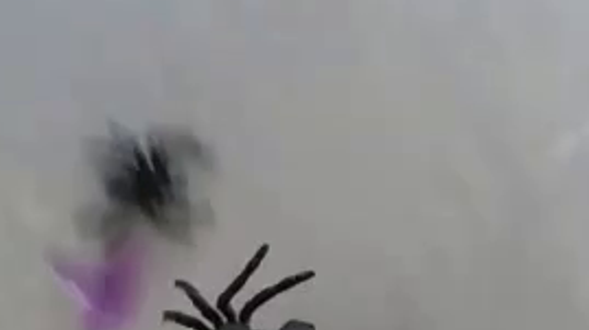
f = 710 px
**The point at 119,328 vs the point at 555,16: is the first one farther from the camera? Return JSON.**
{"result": false}

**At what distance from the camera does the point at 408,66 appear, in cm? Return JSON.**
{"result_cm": 17.5}

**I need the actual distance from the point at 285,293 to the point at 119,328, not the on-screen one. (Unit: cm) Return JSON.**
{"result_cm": 3.8}

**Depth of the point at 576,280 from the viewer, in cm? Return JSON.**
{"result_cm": 15.8}

